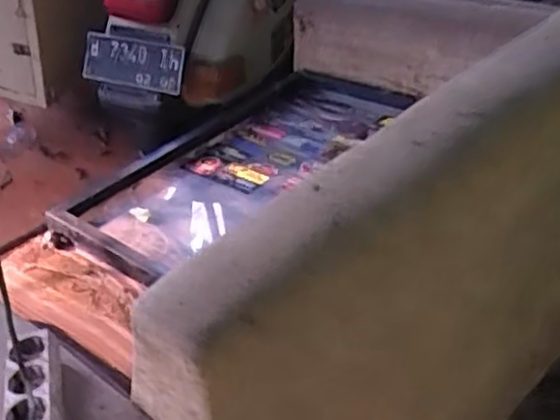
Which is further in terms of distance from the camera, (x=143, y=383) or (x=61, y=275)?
(x=61, y=275)

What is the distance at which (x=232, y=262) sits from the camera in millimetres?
591

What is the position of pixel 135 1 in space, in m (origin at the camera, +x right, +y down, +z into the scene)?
(-0.353, -0.504, 1.771)

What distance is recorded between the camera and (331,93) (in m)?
1.610

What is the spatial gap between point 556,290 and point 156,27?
1.059 metres

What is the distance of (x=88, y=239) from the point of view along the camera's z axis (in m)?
1.209

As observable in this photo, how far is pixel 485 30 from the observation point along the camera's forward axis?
1.476 m

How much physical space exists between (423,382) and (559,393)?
767mm

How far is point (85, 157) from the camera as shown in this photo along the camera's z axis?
2.165m

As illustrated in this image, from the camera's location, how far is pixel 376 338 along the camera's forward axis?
716mm

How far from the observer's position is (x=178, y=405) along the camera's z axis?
23.56 inches

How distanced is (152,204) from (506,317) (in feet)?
2.143

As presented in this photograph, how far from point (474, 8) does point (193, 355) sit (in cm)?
115.4

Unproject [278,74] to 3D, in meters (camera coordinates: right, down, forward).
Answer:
(-0.011, -0.325, 1.817)

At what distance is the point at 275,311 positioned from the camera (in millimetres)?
574

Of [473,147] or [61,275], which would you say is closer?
[473,147]

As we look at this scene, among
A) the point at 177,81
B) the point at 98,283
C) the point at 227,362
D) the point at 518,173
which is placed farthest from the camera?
the point at 177,81

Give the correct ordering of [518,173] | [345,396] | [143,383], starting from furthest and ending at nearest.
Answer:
[518,173] → [345,396] → [143,383]

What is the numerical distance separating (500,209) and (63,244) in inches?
29.15

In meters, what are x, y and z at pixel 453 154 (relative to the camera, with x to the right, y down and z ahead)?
(0.155, -0.049, 0.714)

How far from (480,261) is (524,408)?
784 mm

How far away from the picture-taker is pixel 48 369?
25.54 inches
